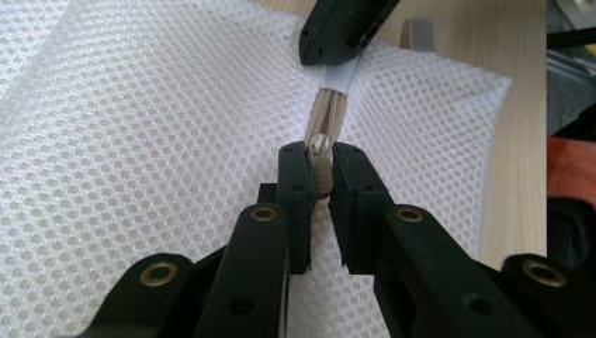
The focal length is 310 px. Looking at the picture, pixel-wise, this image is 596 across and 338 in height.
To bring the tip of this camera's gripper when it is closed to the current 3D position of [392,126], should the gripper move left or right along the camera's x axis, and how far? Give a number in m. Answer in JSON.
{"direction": "right", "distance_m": 0.034}

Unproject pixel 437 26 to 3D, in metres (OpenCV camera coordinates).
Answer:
(0.077, -0.079, 0.166)

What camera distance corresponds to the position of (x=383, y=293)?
0.074m

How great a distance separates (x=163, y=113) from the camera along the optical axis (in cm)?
12.7

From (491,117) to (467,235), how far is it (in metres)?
0.061

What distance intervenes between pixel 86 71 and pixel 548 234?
22.8cm

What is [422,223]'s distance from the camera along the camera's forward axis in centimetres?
6.7

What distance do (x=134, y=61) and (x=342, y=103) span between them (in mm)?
93

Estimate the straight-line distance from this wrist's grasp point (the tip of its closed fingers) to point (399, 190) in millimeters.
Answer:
42

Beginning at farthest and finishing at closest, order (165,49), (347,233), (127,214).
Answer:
(165,49), (127,214), (347,233)

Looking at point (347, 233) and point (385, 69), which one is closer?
point (347, 233)

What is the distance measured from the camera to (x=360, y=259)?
8.2 cm

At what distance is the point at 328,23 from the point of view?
0.119 meters

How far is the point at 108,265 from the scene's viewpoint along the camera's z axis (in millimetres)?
108

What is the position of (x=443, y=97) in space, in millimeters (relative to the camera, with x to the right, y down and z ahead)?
(71, -35, 149)

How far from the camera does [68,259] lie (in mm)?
107

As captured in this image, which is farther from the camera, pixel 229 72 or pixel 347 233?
pixel 229 72

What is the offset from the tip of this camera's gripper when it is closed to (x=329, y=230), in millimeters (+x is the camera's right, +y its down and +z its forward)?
(3, 23, 13)

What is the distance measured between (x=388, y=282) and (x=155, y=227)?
86 millimetres

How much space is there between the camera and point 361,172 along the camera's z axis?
0.085 metres

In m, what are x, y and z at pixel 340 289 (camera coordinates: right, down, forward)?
(0.017, 0.047, 0.120)

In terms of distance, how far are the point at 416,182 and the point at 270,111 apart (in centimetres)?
7.2

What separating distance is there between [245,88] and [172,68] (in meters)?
0.033

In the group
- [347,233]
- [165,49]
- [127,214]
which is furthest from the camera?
[165,49]

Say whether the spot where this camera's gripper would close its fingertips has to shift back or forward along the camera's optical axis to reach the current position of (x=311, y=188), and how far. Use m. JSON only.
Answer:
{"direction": "back", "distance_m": 0.031}

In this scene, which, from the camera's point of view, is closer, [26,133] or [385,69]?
[26,133]

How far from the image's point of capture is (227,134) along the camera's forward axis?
0.423ft
